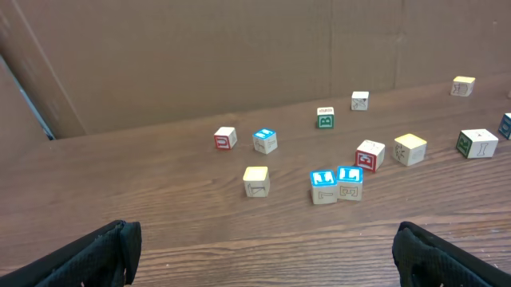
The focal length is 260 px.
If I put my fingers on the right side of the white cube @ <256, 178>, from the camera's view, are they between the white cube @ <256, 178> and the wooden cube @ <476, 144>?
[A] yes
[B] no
A
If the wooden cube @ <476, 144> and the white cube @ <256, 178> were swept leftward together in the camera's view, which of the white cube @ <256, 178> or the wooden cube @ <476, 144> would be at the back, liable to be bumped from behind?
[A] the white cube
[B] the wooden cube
B
